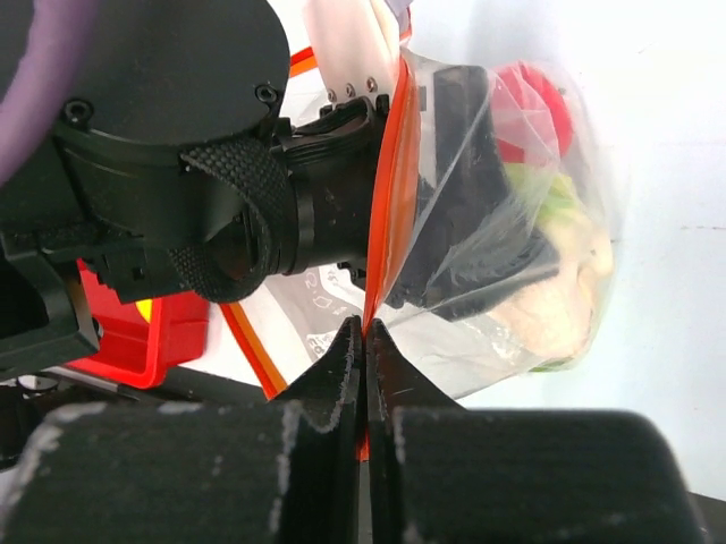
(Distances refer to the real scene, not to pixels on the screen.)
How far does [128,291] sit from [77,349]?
25 mm

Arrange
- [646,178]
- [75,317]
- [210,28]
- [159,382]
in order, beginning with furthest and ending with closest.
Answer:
[159,382] > [646,178] > [75,317] > [210,28]

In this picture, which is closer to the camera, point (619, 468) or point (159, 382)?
point (619, 468)

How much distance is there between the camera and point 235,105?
114mm

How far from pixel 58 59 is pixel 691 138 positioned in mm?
356

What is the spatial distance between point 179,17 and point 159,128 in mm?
30

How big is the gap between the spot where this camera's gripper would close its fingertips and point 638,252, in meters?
0.255

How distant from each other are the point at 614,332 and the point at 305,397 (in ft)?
0.996

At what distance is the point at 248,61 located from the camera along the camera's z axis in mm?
117

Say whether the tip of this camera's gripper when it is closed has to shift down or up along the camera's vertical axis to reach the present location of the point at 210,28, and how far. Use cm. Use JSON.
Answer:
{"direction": "up", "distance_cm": 7.7}

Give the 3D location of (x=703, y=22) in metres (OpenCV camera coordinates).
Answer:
(0.224, -0.164, 0.304)

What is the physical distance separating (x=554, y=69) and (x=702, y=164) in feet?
0.404

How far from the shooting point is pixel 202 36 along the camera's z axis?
0.368 ft

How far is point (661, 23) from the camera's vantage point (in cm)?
31.4

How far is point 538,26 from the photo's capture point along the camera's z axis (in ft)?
1.144

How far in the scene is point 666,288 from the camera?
30.9 cm

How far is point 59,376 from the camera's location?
1.856ft

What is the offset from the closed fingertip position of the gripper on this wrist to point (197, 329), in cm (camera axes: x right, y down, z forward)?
(-17.8, 4.7, 32.6)

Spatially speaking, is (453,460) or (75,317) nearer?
(453,460)

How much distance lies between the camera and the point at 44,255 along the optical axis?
0.132 m

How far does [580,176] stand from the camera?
0.332 metres

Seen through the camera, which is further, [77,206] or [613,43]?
[613,43]

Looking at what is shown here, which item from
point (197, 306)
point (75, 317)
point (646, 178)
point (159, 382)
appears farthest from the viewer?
point (197, 306)

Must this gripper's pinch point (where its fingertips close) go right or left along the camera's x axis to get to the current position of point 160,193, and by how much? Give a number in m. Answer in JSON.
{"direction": "left", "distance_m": 0.053}

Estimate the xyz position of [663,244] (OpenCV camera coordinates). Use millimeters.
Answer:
(203, -16, 310)

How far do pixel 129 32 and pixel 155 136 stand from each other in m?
0.025

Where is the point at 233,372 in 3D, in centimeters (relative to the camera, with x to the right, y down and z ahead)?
(-14.3, 11.0, 47.7)
